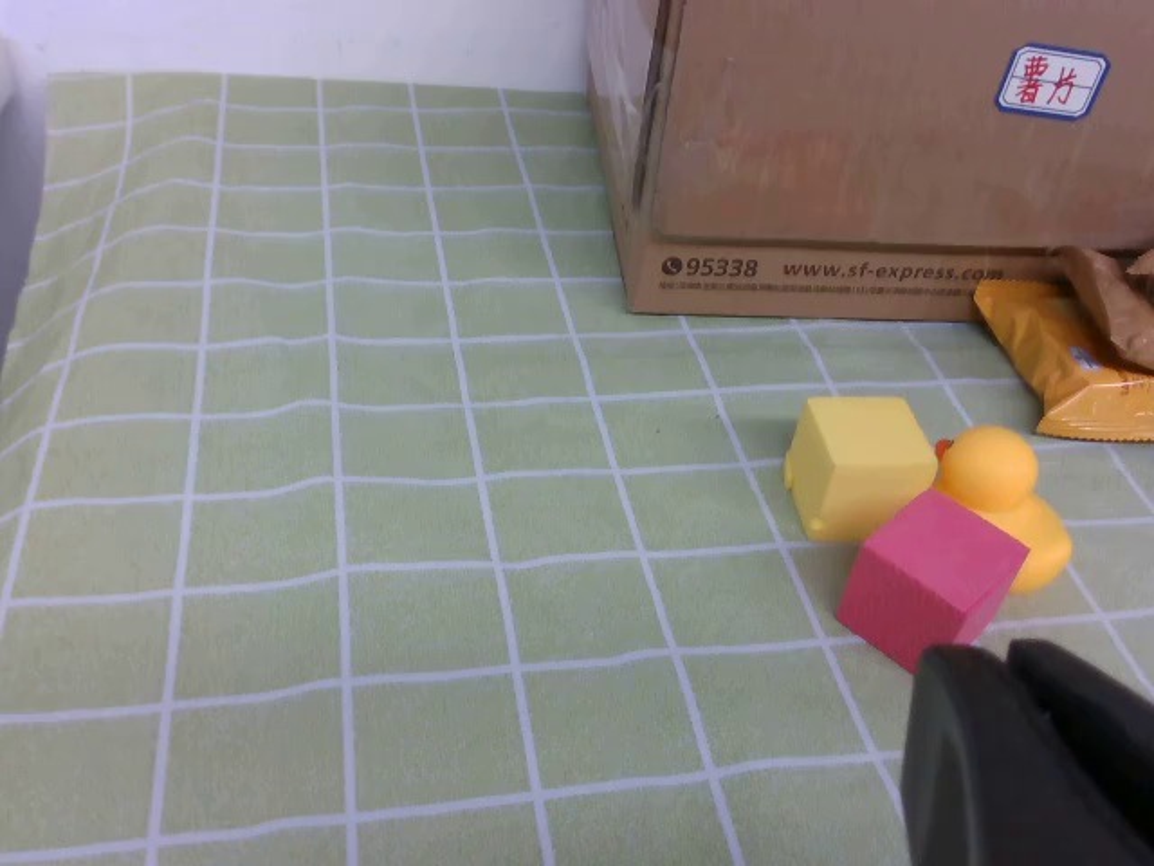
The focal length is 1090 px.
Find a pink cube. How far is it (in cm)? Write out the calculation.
Pixel: (929, 578)
Endpoints: (882, 652), (971, 512)
Apparent size = √((971 - 882)² + (652 - 512)²) = 166 px
Actual size ≈ 5.1 cm
Distance = focal length × actual size / apparent size = 1090 × 5.1 / 166 = 33.5 cm
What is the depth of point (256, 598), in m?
0.330
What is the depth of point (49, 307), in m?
0.449
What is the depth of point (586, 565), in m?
0.354
